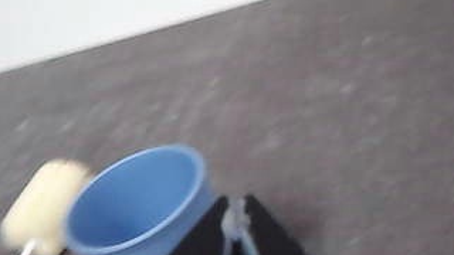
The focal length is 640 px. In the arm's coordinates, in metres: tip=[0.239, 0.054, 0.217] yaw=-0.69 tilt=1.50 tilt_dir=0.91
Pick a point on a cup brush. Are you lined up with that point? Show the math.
Cup brush: pixel (34, 234)
Spot straight below the gripper: below the picture
Gap right in the picture ≈ -0.225 m
Gap up in the picture ≈ 0.293 m
Picture right, in the arm's axes = (cos(yaw), sin(yaw)) = (cos(-0.69), sin(-0.69)) = (0.771, -0.637)
Picture up, in the arm's axes = (-sin(yaw), cos(yaw)) = (0.637, 0.771)
Move = gap right * picture right + gap up * picture up = -0.225 * (0.771, -0.637) + 0.293 * (0.637, 0.771) = (0.013, 0.369) m
New position = tip + move = (0.239, 0.054) + (0.013, 0.369) = (0.252, 0.423) m
Distance to move = sqrt(0.013^2 + 0.369^2) = 0.369 m
Lined up (within 0.02 m)? 0.369 >= 0.02, so no
